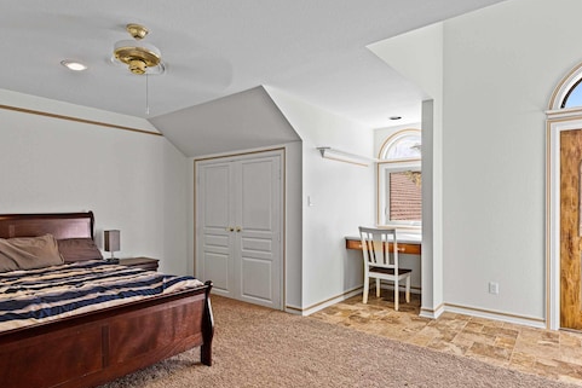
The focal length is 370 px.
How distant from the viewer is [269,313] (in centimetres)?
416

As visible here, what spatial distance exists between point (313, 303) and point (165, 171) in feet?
9.00

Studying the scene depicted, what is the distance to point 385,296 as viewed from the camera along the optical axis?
5026 mm

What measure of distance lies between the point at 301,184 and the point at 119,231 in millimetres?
2270

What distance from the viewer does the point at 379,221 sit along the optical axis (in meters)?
5.69

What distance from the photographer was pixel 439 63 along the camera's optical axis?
4398 mm

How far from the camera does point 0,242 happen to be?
10.6 feet

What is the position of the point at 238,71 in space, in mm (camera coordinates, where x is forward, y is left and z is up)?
(3301, 466, 1079)

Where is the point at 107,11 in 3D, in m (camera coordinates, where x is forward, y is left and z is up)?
(2.22, 1.11, 1.10)

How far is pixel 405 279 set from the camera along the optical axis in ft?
15.7

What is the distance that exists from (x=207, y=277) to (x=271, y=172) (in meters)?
1.86

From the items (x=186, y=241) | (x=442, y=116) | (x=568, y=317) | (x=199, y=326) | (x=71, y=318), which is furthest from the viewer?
(x=186, y=241)

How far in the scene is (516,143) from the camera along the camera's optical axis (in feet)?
13.1

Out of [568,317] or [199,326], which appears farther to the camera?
[568,317]

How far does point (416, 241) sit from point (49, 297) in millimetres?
3749

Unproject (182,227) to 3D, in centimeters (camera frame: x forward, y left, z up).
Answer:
(535, 161, -50)

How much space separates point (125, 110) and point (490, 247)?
4.51m

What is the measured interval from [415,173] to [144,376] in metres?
4.34

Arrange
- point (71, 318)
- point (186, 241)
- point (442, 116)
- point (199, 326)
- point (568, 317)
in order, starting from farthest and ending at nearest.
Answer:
1. point (186, 241)
2. point (442, 116)
3. point (568, 317)
4. point (199, 326)
5. point (71, 318)

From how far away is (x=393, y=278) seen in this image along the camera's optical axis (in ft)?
14.5

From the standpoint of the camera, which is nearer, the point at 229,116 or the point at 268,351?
the point at 268,351

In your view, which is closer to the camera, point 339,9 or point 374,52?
point 339,9

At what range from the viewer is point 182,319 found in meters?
2.66
